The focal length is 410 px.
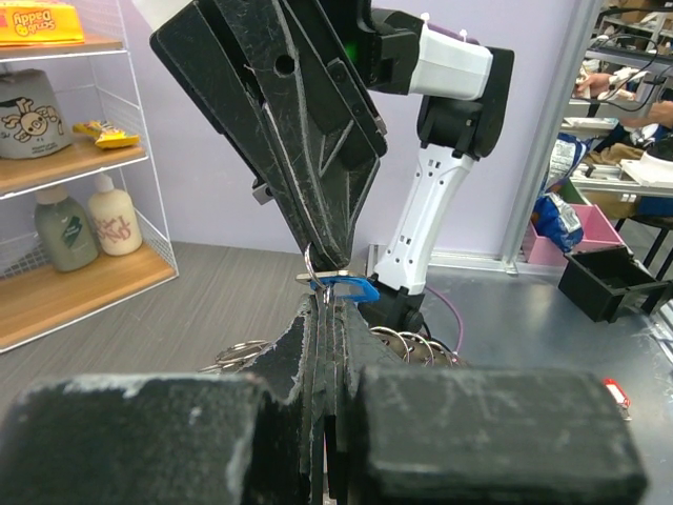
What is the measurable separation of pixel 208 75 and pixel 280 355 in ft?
0.416

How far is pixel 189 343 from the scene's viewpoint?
66.1 centimetres

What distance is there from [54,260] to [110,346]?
248mm

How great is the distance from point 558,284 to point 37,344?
0.923 m

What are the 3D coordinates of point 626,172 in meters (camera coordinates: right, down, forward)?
(0.865, -0.248, 1.223)

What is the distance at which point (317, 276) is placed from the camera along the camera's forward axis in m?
0.146

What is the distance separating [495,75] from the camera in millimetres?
452

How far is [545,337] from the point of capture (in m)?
0.695

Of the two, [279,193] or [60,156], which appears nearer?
[279,193]

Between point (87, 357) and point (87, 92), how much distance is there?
47.8 centimetres

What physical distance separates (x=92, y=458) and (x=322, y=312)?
0.314 feet

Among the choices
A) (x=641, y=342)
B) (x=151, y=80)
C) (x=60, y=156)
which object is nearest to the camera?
(x=60, y=156)

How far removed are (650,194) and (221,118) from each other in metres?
1.386

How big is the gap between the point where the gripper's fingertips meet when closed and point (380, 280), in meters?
0.422

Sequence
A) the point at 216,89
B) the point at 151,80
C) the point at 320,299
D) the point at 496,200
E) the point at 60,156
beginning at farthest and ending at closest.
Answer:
the point at 496,200 > the point at 151,80 > the point at 60,156 > the point at 216,89 > the point at 320,299

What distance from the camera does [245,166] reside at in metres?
0.824

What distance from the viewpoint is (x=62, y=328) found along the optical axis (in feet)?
2.220

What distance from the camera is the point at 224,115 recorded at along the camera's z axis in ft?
0.544

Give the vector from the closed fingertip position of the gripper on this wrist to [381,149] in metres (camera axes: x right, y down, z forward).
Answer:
(0.025, -0.070, 0.054)

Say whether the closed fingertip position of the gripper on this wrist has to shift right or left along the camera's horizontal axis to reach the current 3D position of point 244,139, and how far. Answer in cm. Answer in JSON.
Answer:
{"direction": "left", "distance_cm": 3.3}

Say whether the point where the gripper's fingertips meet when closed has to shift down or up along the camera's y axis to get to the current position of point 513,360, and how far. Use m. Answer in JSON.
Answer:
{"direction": "down", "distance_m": 0.149}

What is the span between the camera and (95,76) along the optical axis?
74.9 centimetres

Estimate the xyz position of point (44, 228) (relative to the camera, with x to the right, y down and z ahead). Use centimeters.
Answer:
(-52.2, -4.6, 72.8)

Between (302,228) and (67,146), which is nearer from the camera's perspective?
(302,228)

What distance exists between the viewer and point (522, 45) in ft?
2.150

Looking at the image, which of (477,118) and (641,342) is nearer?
(477,118)

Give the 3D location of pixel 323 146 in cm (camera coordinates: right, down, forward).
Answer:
(-0.6, -4.7, 18.0)
